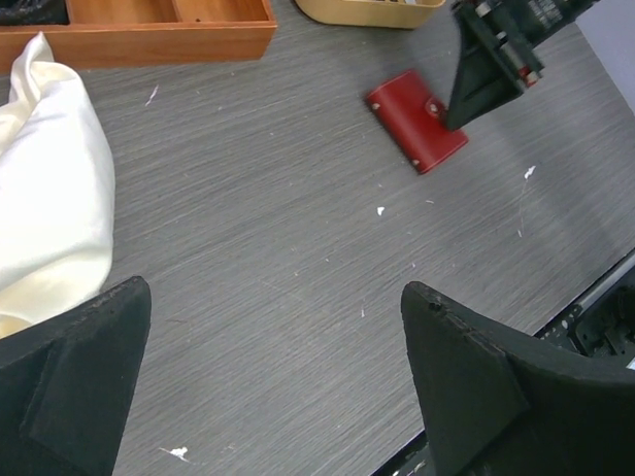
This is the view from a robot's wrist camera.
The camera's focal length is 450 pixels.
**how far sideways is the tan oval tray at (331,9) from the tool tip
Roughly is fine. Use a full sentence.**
For the fingers to line up with the tan oval tray at (331,9), the hand should shift 0.06 m right.

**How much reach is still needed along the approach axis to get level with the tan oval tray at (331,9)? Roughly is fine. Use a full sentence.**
Looking down the gripper's axis, the fingertips are behind the tan oval tray at (331,9) by 0.39 m.

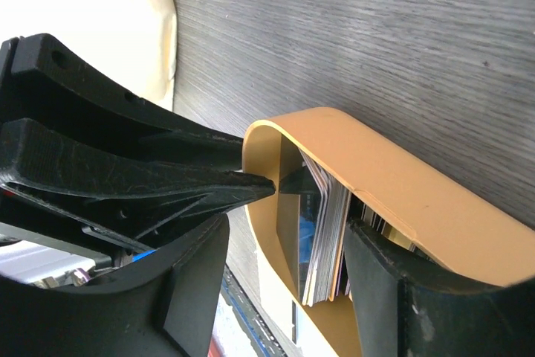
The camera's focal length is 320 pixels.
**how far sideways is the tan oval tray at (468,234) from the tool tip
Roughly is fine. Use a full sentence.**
For the fingers to line up with the tan oval tray, the hand should shift 0.05 m right.

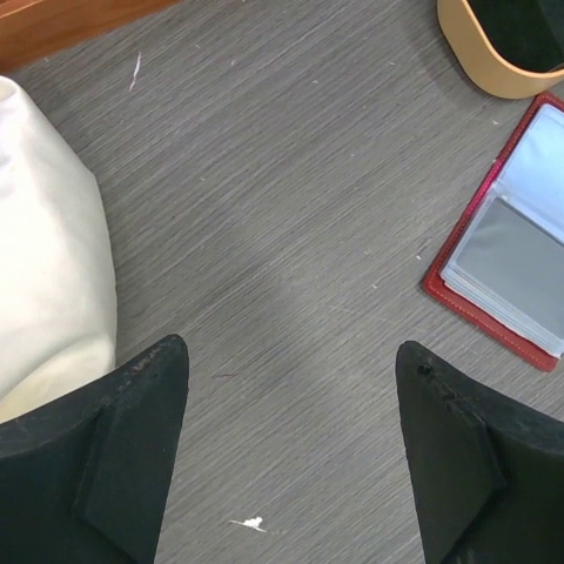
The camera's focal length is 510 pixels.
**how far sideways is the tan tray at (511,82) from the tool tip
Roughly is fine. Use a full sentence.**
For the fingers to line up with the tan tray at (511,82), the hand should shift 0.13 m right.

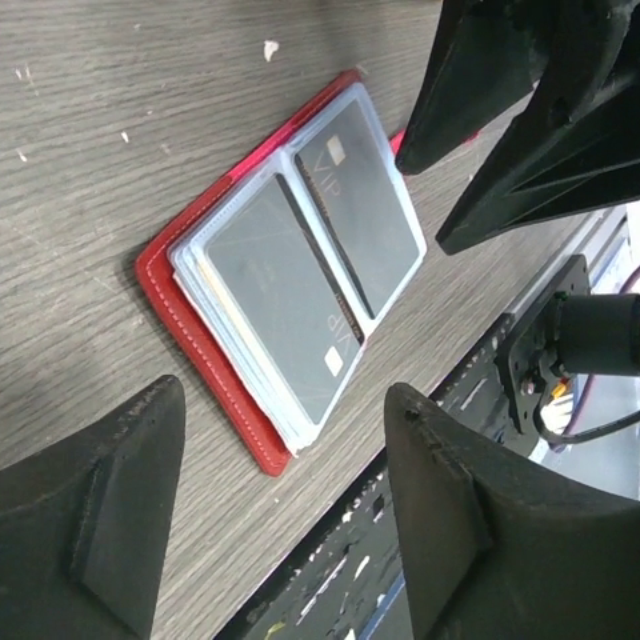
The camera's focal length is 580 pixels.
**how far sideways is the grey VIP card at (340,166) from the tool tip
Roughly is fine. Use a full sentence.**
For the fingers to line up with the grey VIP card at (340,166), the hand should shift 0.02 m right.

